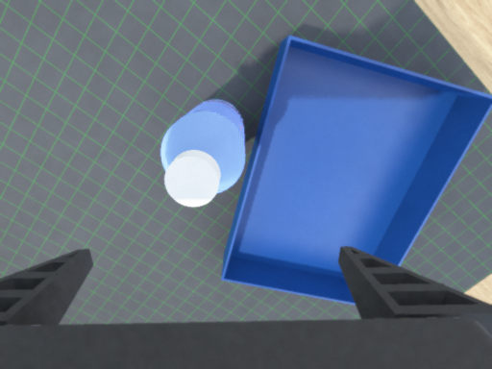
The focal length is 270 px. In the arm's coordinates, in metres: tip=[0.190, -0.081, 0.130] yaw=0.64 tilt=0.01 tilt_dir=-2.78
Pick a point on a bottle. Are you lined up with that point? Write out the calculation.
Bottle: at (209, 138)
Going straight down, the gripper lands at: (226, 186)
Gap right in the image: about -0.009 m
Gap up in the image: about 0.037 m
Image right, in the arm's axes = (cos(yaw), sin(yaw)) = (cos(0.64), sin(0.64)) = (0.802, 0.597)
Image up, in the arm's axes = (-sin(yaw), cos(yaw)) = (-0.597, 0.802)
Move = gap right * image right + gap up * image up = -0.009 * (0.802, 0.597) + 0.037 * (-0.597, 0.802) = (-0.029, 0.024) m
Target = tip + move = (0.190, -0.081) + (-0.029, 0.024) = (0.161, -0.057) m
Distance to move = sqrt((-0.029)^2 + 0.024^2) = 0.038 m
Lined up (within 0.02 m)? 0.038 >= 0.02, so no
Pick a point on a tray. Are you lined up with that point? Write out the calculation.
Tray: at (343, 167)
Going straight down, the gripper lands at: (226, 186)
Gap right in the image: about 0.131 m
Gap up in the image: about -0.027 m (measured parallel to the ground, though from here the point appears above the landing spot)
Image right, in the arm's axes = (cos(yaw), sin(yaw)) = (cos(0.64), sin(0.64)) = (0.802, 0.597)
Image up, in the arm's axes = (-sin(yaw), cos(yaw)) = (-0.597, 0.802)
Move = gap right * image right + gap up * image up = 0.131 * (0.802, 0.597) + (-0.027) * (-0.597, 0.802) = (0.121, 0.057) m
Target = tip + move = (0.190, -0.081) + (0.121, 0.057) = (0.311, -0.024) m
Distance to move = sqrt(0.121^2 + 0.057^2) = 0.134 m
Lined up (within 0.02 m)? 0.134 >= 0.02, so no
